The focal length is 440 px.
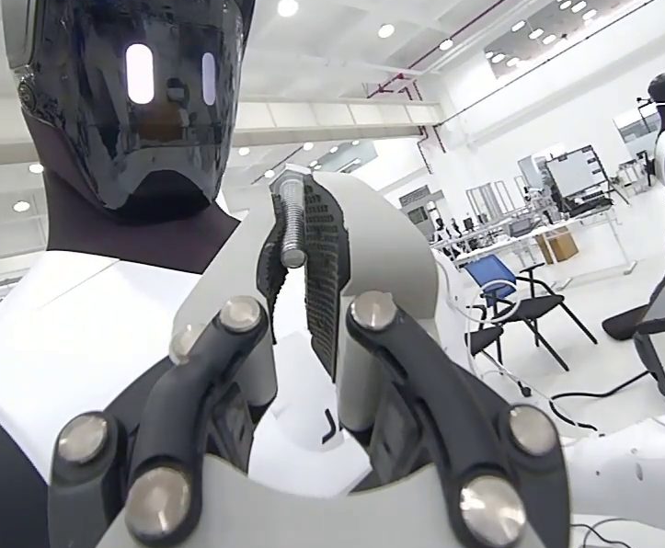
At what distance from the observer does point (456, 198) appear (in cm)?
658.2

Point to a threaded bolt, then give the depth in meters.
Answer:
[294,225], 0.123 meters

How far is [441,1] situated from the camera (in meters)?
5.255

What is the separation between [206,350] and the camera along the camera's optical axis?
0.083 meters

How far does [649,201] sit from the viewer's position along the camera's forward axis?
4.373 m

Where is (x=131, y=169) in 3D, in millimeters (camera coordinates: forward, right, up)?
(292, -140, 70)

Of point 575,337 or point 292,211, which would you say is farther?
point 575,337

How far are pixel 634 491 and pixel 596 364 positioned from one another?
250.0 centimetres

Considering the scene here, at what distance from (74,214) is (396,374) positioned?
308 mm

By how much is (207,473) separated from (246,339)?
25 mm

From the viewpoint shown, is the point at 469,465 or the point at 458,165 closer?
the point at 469,465

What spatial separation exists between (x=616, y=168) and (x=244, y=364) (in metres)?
6.062

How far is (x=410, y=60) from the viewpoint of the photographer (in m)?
6.475

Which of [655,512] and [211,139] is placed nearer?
[211,139]

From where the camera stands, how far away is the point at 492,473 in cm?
6.7

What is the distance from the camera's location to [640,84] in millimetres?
4964

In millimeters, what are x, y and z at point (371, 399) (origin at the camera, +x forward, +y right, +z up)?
(94, 7, -25)

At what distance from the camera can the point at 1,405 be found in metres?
0.217
